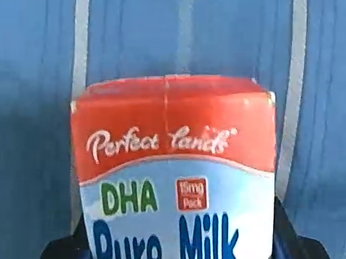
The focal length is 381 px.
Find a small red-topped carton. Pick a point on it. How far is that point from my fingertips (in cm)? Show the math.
Where the fingertips would meet: pixel (180, 205), depth ≈ 13.1 cm
Small red-topped carton: pixel (175, 216), depth ≈ 8.6 cm
Ahead = object depth - fingertip depth = 8.6 - 13.1 = -4.5 cm
Right of the fingertips ≈ -0.1 cm
Down from the fingertips ≈ -0.9 cm
Distance = √(ahead² + right² + down²) = √((-4.5)² + (-0.1)² + (-0.9)²) = 4.6 cm
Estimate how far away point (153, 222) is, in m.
0.086
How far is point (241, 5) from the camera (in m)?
0.111
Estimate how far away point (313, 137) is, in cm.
11.6
